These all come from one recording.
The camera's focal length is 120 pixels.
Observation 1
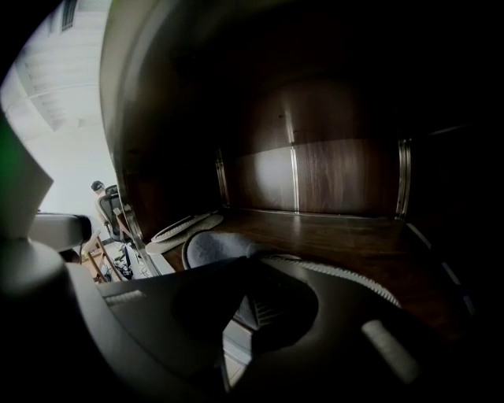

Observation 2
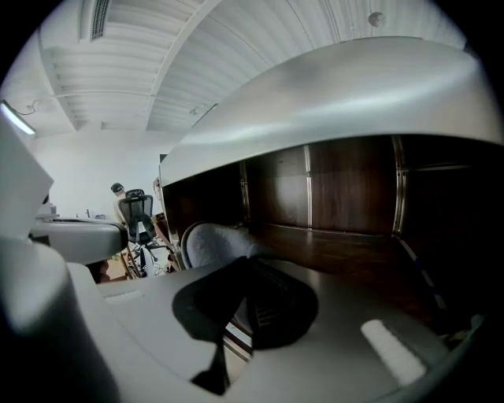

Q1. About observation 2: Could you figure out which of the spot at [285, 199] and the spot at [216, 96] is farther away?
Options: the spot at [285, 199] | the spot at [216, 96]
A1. the spot at [216, 96]

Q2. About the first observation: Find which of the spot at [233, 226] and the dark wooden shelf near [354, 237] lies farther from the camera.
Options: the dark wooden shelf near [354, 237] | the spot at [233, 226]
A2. the spot at [233, 226]

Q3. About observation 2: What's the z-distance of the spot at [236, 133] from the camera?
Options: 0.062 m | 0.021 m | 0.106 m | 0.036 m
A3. 0.106 m

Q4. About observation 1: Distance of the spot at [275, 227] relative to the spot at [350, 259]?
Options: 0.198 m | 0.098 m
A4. 0.198 m

